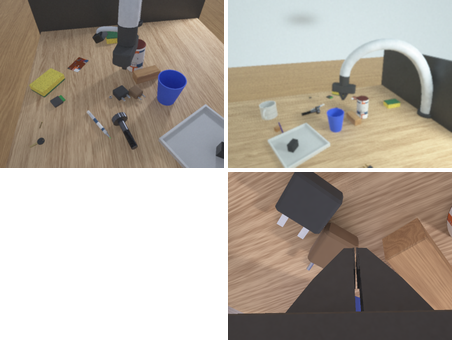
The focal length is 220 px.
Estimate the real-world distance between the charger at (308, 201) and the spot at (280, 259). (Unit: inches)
Roughly 3.7 inches

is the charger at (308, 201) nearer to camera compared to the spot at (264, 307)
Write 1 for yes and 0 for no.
1

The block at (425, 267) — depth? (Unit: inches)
Roughly 7.5 inches

